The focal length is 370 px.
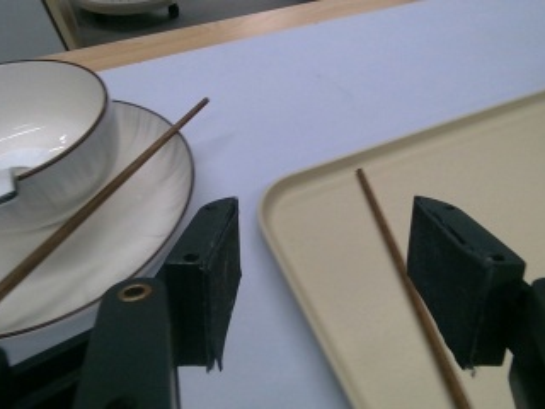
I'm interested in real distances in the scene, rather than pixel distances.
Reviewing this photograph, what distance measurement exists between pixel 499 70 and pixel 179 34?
1.133 feet

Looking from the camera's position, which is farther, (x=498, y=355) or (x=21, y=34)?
(x=21, y=34)

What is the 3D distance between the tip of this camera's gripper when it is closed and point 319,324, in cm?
10.4

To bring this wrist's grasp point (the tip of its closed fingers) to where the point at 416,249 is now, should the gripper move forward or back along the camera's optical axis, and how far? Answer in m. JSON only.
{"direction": "back", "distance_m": 0.018}

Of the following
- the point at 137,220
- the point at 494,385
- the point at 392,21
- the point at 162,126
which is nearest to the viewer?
the point at 494,385

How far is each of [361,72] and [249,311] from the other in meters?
0.259

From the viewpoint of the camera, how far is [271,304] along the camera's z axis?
0.210 meters

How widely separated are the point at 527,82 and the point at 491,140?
110 mm

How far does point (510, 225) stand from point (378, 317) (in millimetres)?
116

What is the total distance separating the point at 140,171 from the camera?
26.5 centimetres

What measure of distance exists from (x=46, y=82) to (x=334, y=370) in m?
0.244

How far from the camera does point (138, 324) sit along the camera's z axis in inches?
2.40

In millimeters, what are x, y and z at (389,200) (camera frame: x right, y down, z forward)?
(81, -3, 252)

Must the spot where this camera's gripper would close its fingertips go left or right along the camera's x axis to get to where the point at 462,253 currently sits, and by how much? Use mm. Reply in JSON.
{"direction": "right", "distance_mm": 26}

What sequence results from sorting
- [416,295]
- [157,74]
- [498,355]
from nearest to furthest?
[498,355] < [416,295] < [157,74]

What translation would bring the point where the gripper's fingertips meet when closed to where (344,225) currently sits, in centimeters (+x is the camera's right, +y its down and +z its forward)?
(3.3, 0.6, 12.7)

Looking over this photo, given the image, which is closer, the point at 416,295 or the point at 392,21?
the point at 416,295

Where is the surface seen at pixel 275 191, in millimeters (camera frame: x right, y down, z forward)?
(2, -9, 249)

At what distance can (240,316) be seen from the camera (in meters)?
0.206

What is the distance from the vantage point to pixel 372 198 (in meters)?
0.250

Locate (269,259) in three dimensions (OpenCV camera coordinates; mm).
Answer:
(-1, 34, 228)

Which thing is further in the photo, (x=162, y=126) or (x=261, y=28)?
(x=261, y=28)

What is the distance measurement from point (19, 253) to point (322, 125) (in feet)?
0.757

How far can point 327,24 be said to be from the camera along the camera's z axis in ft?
1.370

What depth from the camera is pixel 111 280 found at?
0.211 meters

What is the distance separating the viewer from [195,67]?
1.193 feet

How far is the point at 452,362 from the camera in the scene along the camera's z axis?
0.184m
